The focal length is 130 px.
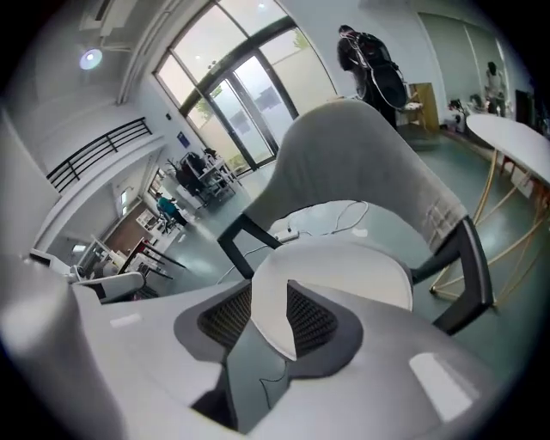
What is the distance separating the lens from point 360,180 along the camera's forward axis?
0.27 metres

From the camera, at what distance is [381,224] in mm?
698

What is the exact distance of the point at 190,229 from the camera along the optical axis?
2796mm

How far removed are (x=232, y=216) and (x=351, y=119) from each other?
196.4 cm

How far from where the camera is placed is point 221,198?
317.8 cm

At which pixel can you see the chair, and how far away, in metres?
[351,163], 0.264 metres

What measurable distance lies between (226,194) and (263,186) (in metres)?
1.35

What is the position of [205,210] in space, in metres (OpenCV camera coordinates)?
(-1.758, -0.176, 3.132)

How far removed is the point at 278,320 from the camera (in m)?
0.26

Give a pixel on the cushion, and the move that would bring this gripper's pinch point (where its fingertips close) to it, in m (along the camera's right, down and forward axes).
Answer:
(343, 279), offset (0.164, 0.087, 0.149)

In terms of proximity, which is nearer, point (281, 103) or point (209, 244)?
point (209, 244)

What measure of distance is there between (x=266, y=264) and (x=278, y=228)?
2.703 ft

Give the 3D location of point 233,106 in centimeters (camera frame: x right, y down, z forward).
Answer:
(-91.8, -251.8, 234.5)

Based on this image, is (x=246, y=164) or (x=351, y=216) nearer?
(x=351, y=216)

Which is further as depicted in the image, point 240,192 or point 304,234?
point 240,192

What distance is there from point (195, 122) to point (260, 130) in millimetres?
1914

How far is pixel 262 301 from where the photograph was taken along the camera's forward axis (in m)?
0.32

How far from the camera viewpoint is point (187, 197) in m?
3.76

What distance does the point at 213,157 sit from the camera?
2.92 meters
